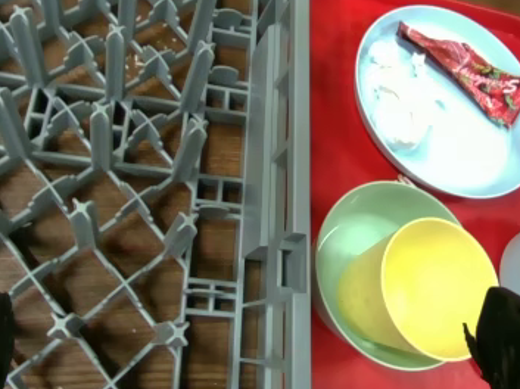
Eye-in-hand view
Input: If a sheet slid horizontally across the camera's lens and covered the red strawberry-print wrapper before the yellow cup, which side did it come in from, right or left?
Output: right
Input: Which half of the picture would contain the red strawberry-print wrapper, right or left, after a flip that keeps the left and right edges where they are?
Output: right
Input: Pushing the white plate @ (475, 158) leftward: does that bring it nearer the image centre?
Output: yes
Input: Starting from the middle of the photo, should the arm slide left or right to touch the white plate @ (475, 158)?
Output: right
Input: Placing a thin print of this photo face down on a lightbox and looking down through the paper, which side would the yellow cup appear on: left or right?
Output: left
